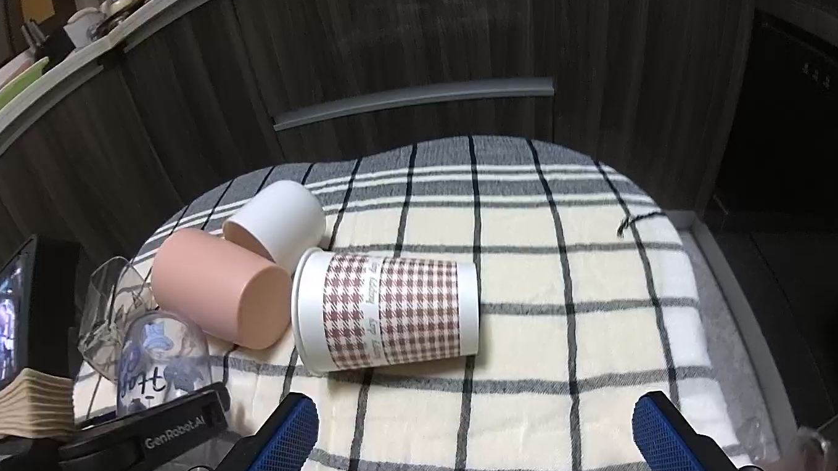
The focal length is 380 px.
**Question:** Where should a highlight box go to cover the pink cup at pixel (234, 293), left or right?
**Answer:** Left

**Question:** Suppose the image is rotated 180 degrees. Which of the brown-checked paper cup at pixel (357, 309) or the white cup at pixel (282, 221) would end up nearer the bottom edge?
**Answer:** The white cup

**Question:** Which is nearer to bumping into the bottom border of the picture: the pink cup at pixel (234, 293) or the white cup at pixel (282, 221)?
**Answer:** The pink cup

